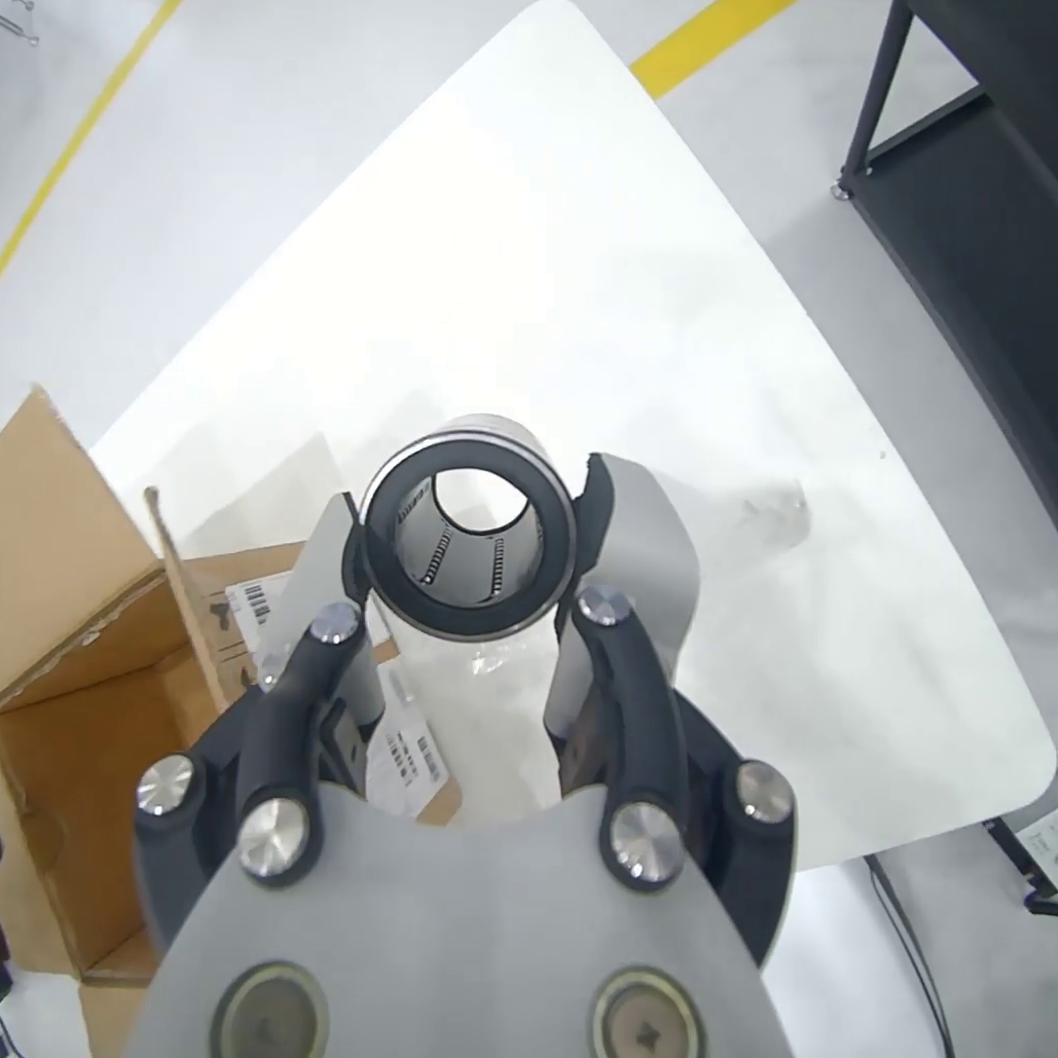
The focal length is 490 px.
Question: I need the width of the cylinder at (462, 578).
(A) 1.9 inches (B) 9.1 inches (C) 4.2 inches (D) 0.9 inches
Answer: (A) 1.9 inches

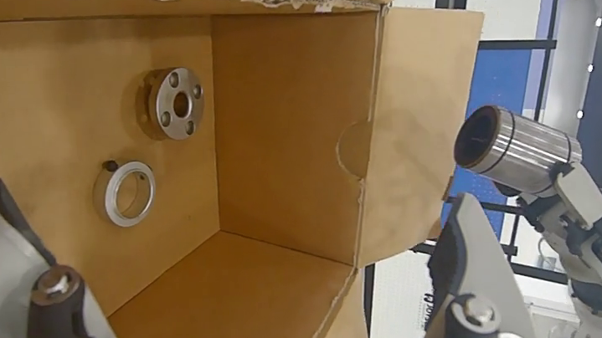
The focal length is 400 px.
Question: I need the width of the grooved metal cylinder at (504, 145).
(A) 2.0 inches (B) 1.4 inches
Answer: (A) 2.0 inches

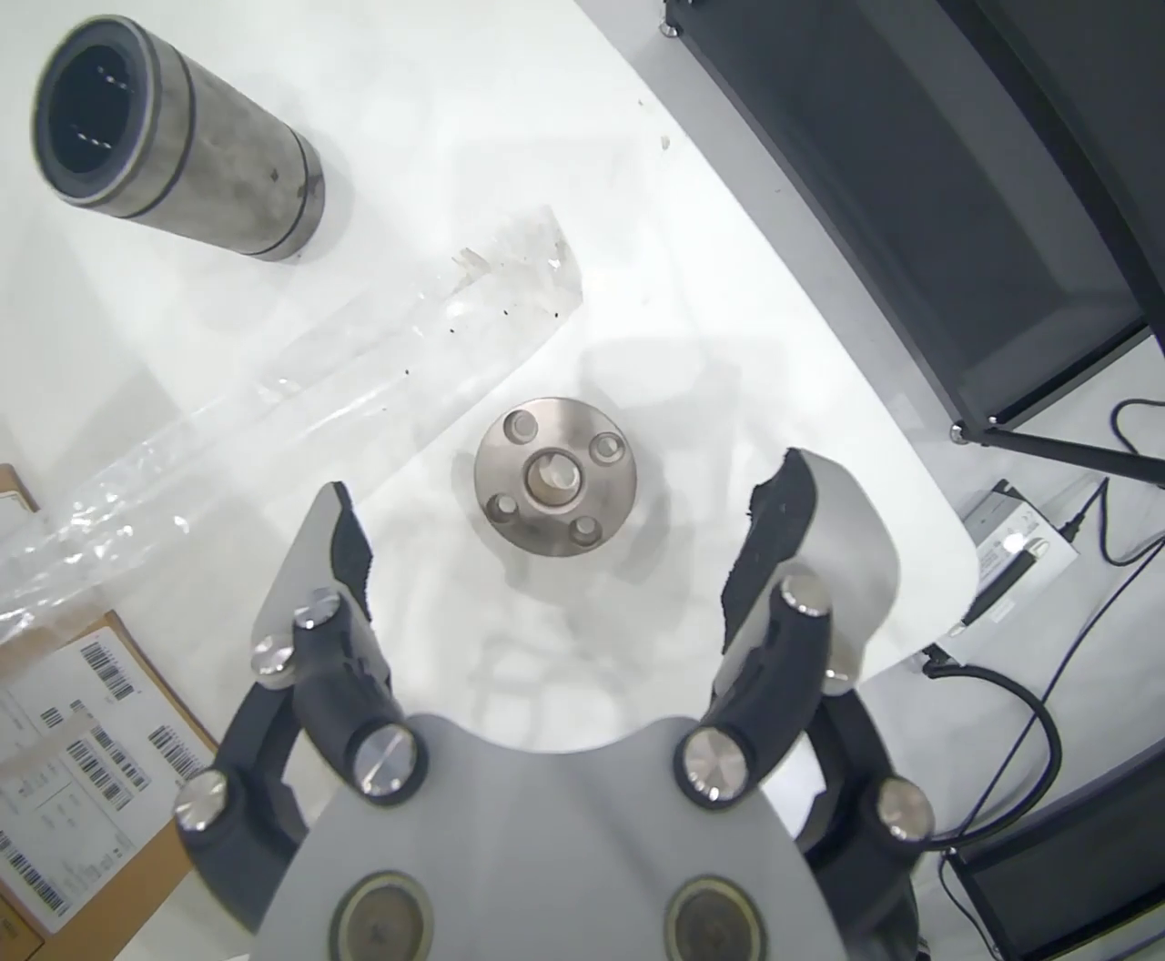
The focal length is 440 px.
Question: I need the width of the round grey metal flange at (552, 469).
(A) 1.2 inches (B) 2.2 inches (C) 0.7 inches
Answer: (B) 2.2 inches

